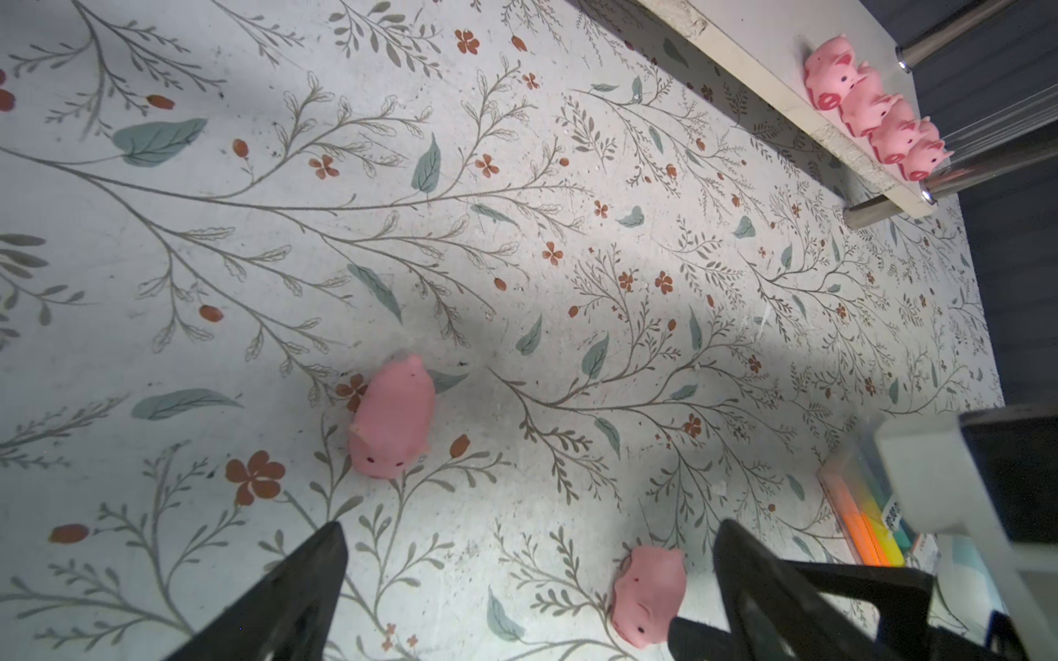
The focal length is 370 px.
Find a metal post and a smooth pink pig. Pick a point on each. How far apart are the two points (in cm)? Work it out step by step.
Metal post: at (927, 42), depth ~ 39.0 cm
Smooth pink pig: at (832, 76), depth ~ 27.3 cm
Gap in the image plane ~ 22.4 cm
Depth gap = 39.0 - 27.3 = 11.7 cm
Total distance = sqrt(gap in the image plane**2 + depth gap**2) = sqrt(22.4**2 + 11.7**2) = 25.3 cm
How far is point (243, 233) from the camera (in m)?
0.16
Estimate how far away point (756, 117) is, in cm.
37.5
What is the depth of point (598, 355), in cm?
23.2
